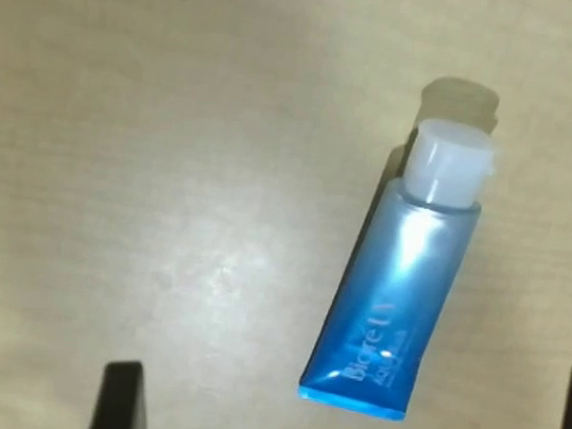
For my lab report, what is the width of the tube at <358, 379>?
A: 4.2cm B: 6.8cm
=> A
Depth estimate for the tube at <358, 379>, please.
A: 55.3cm B: 24.6cm C: 82.9cm D: 36.9cm
=> D
